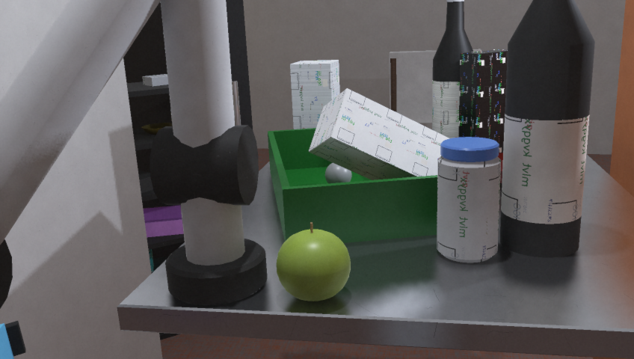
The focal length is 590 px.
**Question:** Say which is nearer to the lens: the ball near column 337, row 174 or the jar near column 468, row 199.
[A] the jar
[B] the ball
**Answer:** [A]

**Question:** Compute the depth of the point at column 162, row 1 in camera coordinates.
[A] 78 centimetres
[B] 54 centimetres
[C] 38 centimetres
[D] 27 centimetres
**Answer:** [B]

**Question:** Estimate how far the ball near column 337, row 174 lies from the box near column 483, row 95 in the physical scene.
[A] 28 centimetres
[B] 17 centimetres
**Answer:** [A]

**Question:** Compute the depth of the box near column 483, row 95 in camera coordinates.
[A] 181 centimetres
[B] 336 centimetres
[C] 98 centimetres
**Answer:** [C]

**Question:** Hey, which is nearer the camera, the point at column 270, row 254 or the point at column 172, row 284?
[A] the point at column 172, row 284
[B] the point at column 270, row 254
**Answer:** [A]

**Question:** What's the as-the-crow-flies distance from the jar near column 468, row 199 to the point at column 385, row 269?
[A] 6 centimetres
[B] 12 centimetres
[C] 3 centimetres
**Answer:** [B]

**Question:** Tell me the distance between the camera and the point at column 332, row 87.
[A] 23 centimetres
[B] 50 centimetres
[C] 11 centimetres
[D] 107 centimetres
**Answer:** [D]

